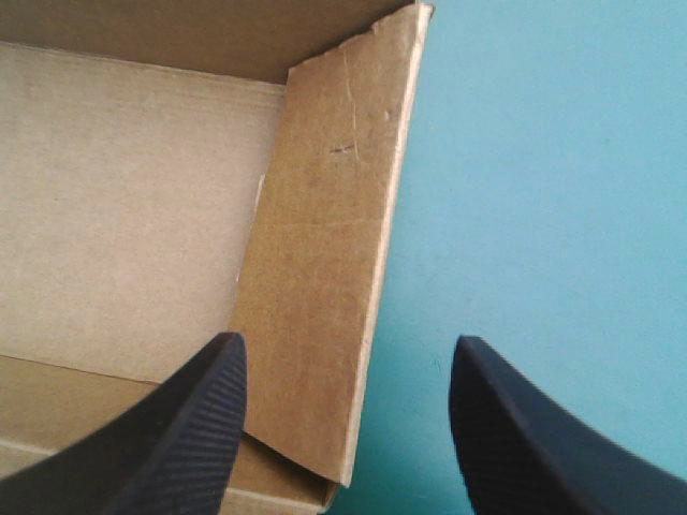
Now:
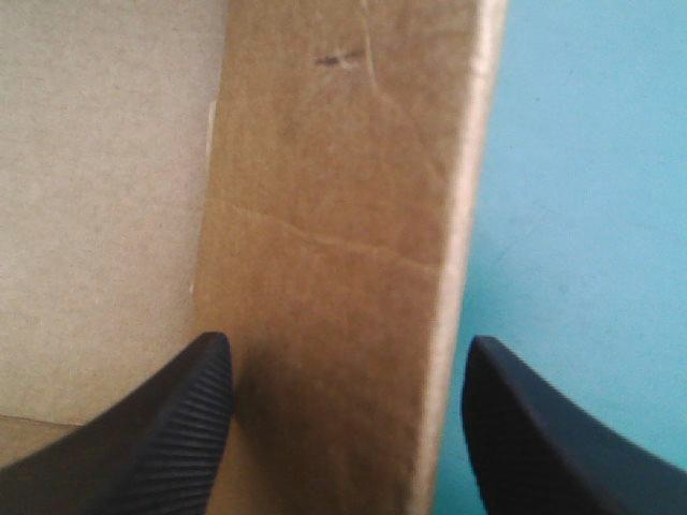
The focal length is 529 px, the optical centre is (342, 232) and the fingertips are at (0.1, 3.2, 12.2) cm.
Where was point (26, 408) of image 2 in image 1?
[116, 368]
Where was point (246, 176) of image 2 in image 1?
[284, 208]
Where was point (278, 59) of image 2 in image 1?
[308, 151]
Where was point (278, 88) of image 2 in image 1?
[308, 164]
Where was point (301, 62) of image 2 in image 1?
[322, 152]
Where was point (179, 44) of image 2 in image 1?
[248, 149]
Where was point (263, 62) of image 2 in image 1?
[299, 153]
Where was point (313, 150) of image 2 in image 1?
[327, 188]
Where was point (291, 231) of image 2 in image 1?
[311, 226]
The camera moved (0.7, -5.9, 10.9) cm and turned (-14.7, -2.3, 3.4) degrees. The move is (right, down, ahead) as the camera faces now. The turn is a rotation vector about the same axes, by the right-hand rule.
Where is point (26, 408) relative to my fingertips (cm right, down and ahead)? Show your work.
Same point in image 1: (116, 368)
Lens distortion: small
With the camera's turn undone = (116, 368) rotated by (14.7, 2.3, -3.4) degrees = (152, 240)
Parallax in y = 240 - 408 = -168 px
Pixels from centre = 240 - 232 = 8 px
Depth = (focal length × move down - pixels from centre × move ahead) / parallax = (529 × (-5.9) - 8 × 10.9) / (-168) = (-3121.1 - 87.2) / (-168) = -3208.3 / (-168) = 19.1 cm
Right of the camera = (x - centre x) × depth / focal length = (26 - 342) × 19.1 / 529 = -11.4 cm
Down from the camera = (y - centre y) × depth / focal length = (408 - 232) × 19.1 / 529 = 6.4 cm
Offset = (right, down, depth) - fingertips = (-11.4, 6.4, 19.1) - (0.1, 3.2, 12.2) = (-11.5, 3.2, 6.9) cm
Would closing now pinch that exact spot? no
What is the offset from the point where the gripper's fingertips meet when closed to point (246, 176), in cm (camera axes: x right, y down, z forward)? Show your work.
Same point in image 1: (284, 208)
Lens distortion: small
With the camera's turn undone = (284, 208) rotated by (14.7, 2.3, -3.4) degrees = (298, 71)
Parallax in y = 71 - 176 = -105 px
Pixels from centre = 71 - 232 = -161 px
Depth = (focal length × move down - pixels from centre × move ahead) / parallax = (529 × (-5.9) - (-161) × 10.9) / (-105) = (-3121.1 - (-1754.9)) / (-105) = -1366.2 / (-105) = 13.0 cm
Right of the camera = (x - centre x) × depth / focal length = (246 - 342) × 13.0 / 529 = -2.4 cm
Down from the camera = (y - centre y) × depth / focal length = (176 - 232) × 13.0 / 529 = -1.4 cm
Offset = (right, down, depth) - fingertips = (-2.4, -1.4, 13.0) - (0.1, 3.2, 12.2) = (-2.5, -4.6, 0.8) cm
Would closing now pinch that exact spot? no
